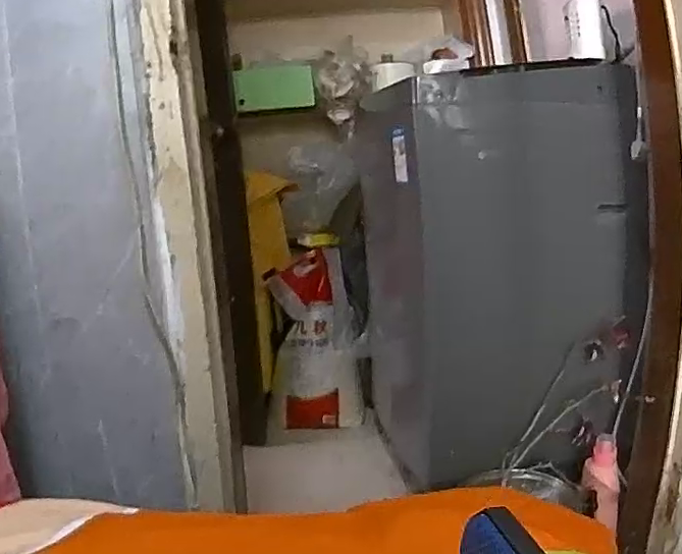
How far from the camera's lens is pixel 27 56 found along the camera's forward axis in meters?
0.644

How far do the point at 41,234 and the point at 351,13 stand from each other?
1.583 m

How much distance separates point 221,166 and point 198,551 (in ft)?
4.135

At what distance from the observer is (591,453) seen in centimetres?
107.0

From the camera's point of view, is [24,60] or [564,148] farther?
[564,148]

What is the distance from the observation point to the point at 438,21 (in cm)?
201.4

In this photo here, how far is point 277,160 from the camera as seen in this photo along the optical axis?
180.0 centimetres

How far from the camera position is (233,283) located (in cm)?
154.4

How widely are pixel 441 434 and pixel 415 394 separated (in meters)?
0.115

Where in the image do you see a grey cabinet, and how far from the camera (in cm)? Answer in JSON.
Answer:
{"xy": [504, 272], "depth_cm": 113.1}

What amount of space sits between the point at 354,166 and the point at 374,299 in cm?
38.7

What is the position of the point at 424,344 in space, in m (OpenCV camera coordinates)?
(0.157, 0.123, 1.158)

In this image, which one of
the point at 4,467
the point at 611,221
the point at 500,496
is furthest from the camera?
the point at 611,221

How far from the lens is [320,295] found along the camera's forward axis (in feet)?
5.424

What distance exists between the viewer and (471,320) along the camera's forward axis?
3.730 ft

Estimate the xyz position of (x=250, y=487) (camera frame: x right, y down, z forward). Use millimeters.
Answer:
(-198, 484, 1379)

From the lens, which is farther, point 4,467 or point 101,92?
point 101,92

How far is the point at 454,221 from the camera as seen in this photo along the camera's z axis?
3.624 ft
